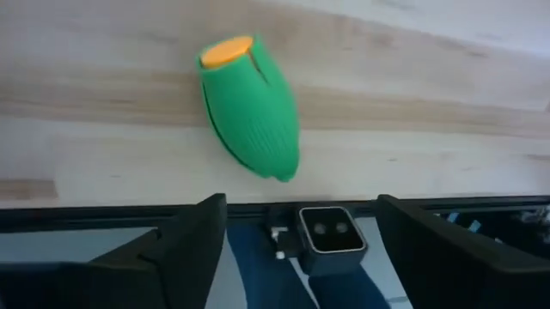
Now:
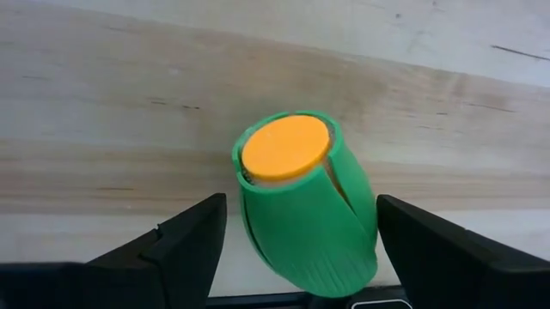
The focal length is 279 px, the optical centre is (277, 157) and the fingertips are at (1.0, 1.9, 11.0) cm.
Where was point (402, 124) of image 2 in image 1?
[317, 55]
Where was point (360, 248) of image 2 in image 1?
[279, 118]
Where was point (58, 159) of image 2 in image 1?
[78, 76]
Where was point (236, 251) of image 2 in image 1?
[213, 156]
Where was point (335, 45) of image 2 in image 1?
out of view
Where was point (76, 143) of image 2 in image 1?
[91, 65]
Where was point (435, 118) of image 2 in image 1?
[340, 50]
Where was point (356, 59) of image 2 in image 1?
[278, 4]
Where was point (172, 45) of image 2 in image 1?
out of view
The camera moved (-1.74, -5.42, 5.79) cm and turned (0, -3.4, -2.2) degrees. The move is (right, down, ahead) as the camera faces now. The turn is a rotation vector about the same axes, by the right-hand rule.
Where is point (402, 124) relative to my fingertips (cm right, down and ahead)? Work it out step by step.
In image 1: (317, 55)
Lens distortion: small
Without the rotation = (317, 55) rotated by (0, 3.4, 2.2) degrees = (338, 56)
Parallax in y = 56 - 124 = -68 px
Pixels from centre = 56 - 157 = -101 px
Depth = (focal length * move down - pixels from centre * move ahead) / parallax = (279 * (-5.42) - (-101) * 5.79) / (-68) = (-1512.18 - (-584.79)) / (-68) = -927.39 / (-68) = 13.6 cm
Right of the camera = (x - centre x) * depth / focal length = (402 - 277) * 13.6 / 279 = 6.1 cm
Down from the camera = (y - centre y) * depth / focal length = (124 - 157) * 13.6 / 279 = -1.6 cm
Offset = (right, down, depth) - fingertips = (6.1, -1.6, 13.6) - (1.0, 1.9, 11.0) = (5.1, -3.5, 2.6) cm
If I closed now, would that point be between the fingertips? no
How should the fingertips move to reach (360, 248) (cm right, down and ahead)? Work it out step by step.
In image 1: (279, 118)
Lens distortion: small
Without the rotation = (279, 118) rotated by (0, 3.4, 2.2) degrees = (297, 118)
Parallax in y = 118 - 248 = -130 px
Pixels from centre = 118 - 157 = -39 px
Depth = (focal length * move down - pixels from centre * move ahead) / parallax = (279 * (-5.42) - (-39) * 5.79) / (-130) = (-1512.18 - (-225.81)) / (-130) = -1286.37 / (-130) = 9.9 cm
Right of the camera = (x - centre x) * depth / focal length = (360 - 277) * 9.9 / 279 = 2.9 cm
Down from the camera = (y - centre y) * depth / focal length = (248 - 157) * 9.9 / 279 = 3.2 cm
Offset = (right, down, depth) - fingertips = (2.9, 3.2, 9.9) - (1.0, 1.9, 11.0) = (1.9, 1.3, -1.1) cm
If I closed now, would that point be between the fingertips? yes
